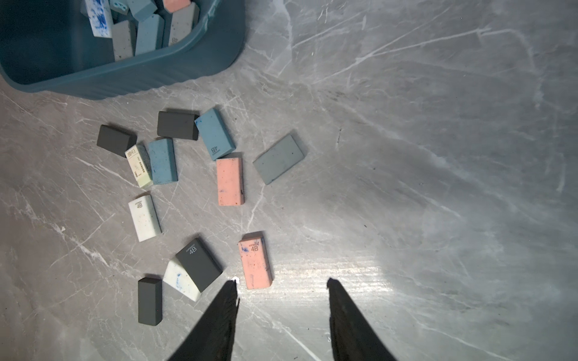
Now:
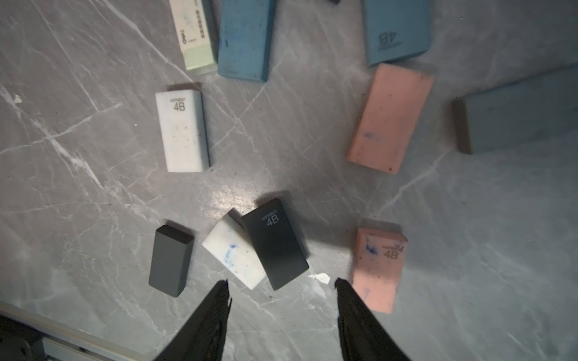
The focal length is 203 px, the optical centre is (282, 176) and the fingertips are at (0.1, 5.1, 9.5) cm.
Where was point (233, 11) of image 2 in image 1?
[154, 157]
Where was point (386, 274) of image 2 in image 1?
[256, 261]
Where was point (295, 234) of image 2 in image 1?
[211, 256]
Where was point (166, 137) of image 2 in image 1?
[135, 223]
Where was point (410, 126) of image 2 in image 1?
[236, 181]
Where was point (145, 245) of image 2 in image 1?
[135, 296]
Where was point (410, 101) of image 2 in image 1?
[232, 170]
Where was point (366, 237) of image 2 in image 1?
[240, 243]
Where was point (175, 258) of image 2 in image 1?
[150, 296]
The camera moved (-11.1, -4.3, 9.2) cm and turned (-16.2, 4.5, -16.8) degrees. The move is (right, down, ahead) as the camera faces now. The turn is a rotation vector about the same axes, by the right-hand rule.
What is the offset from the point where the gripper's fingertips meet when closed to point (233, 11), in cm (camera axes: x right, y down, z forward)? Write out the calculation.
Same point in image 1: (154, 157)
Lens distortion: small
With the camera's turn undone = (154, 157) rotated by (16.2, -4.5, 16.8) degrees = (138, 47)
Disparity in x = 138 - 233 = -95 px
Pixels from centre = 138 - 282 = -144 px
Depth = (focal length × move right - pixels from centre × move ahead) / disparity = (203 × (-11.1) - (-144) × 9.2) / (-95) = (-2253.3 - (-1324.8)) / (-95) = -928.5 / (-95) = 9.8 cm
Right of the camera ≈ -2.4 cm
Down from the camera ≈ -7.4 cm
From the fingertips = (right, down, depth) - fingertips = (-2.4, -7.4, 9.8) - (0.1, 5.1, 9.5) = (-2.5, -12.5, 0.3) cm
Between the fingers? no
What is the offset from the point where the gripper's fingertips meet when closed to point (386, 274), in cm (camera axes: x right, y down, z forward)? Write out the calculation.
Same point in image 1: (256, 261)
Lens distortion: small
With the camera's turn undone = (256, 261) rotated by (16.2, -4.5, 16.8) degrees = (228, 188)
Disparity in x = 228 - 386 = -158 px
Pixels from centre = 228 - 282 = -54 px
Depth = (focal length × move right - pixels from centre × move ahead) / disparity = (203 × (-11.1) - (-54) × 9.2) / (-158) = (-2253.3 - (-496.8)) / (-158) = -1756.5 / (-158) = 11.1 cm
Right of the camera ≈ 5.7 cm
Down from the camera ≈ 5.0 cm
From the fingertips = (right, down, depth) - fingertips = (5.7, 5.0, 11.1) - (0.1, 5.1, 9.5) = (5.6, -0.1, 1.6) cm
Between the fingers? no
